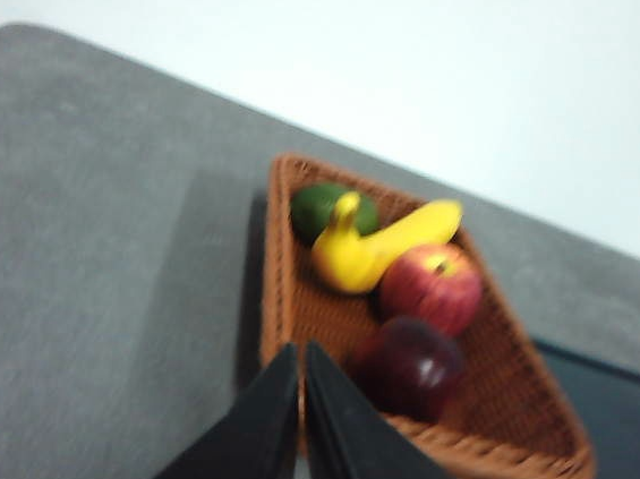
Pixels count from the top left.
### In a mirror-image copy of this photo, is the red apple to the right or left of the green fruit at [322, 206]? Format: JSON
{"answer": "left"}

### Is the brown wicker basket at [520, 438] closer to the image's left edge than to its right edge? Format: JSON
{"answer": "no"}

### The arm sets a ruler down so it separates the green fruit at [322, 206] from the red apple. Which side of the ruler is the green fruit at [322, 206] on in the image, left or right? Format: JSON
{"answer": "left"}

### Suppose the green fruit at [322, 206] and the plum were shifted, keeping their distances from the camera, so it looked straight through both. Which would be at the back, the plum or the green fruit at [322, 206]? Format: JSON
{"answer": "the green fruit"}

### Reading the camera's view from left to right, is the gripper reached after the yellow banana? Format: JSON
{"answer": "no"}

